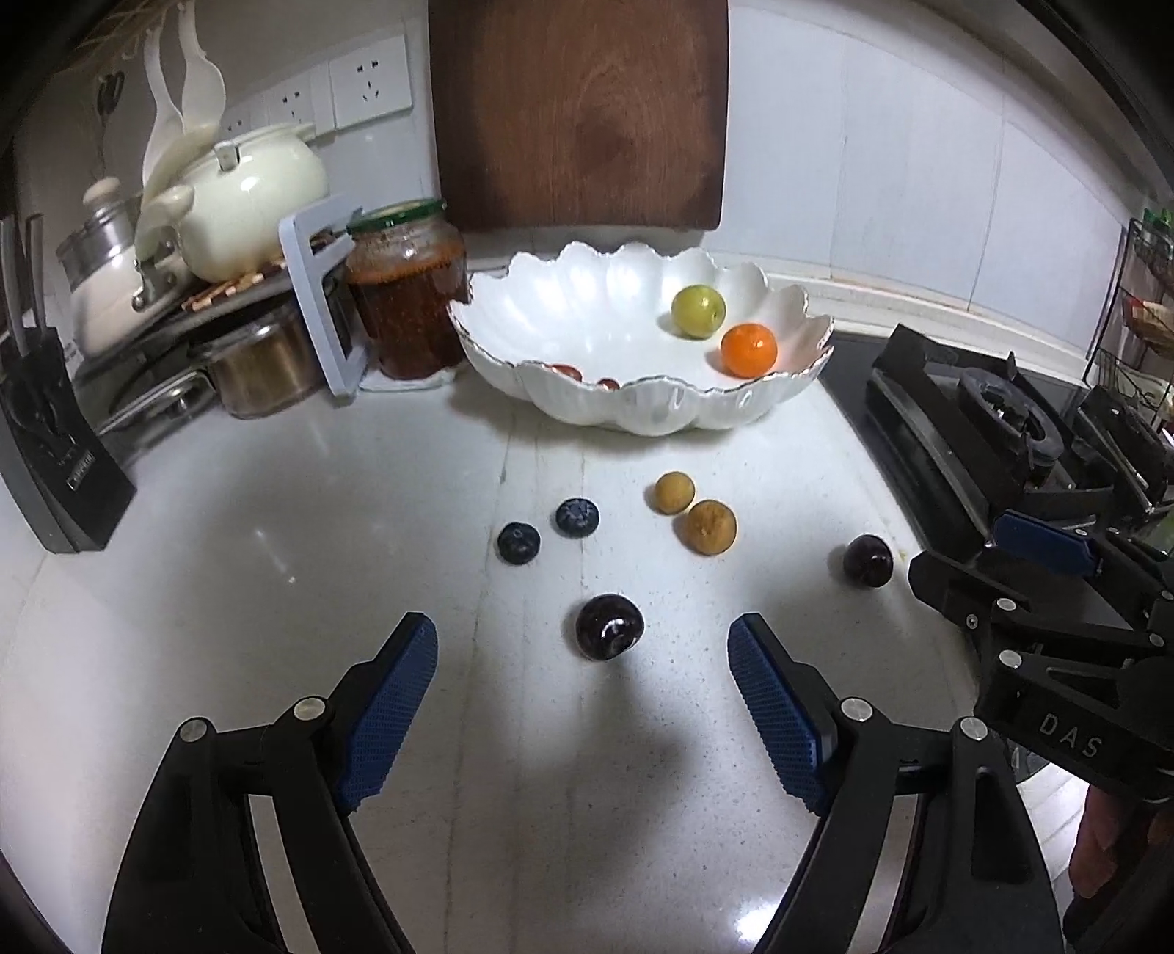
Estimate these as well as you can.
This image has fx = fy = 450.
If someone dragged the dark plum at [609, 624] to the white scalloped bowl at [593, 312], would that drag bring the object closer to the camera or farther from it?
Farther.
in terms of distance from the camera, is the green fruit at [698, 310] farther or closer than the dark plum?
Farther.
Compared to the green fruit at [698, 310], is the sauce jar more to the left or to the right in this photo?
Left.
